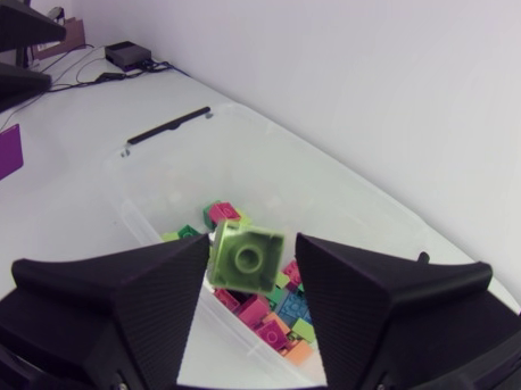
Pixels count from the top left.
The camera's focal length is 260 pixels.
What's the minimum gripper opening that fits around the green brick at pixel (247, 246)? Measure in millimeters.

31 mm

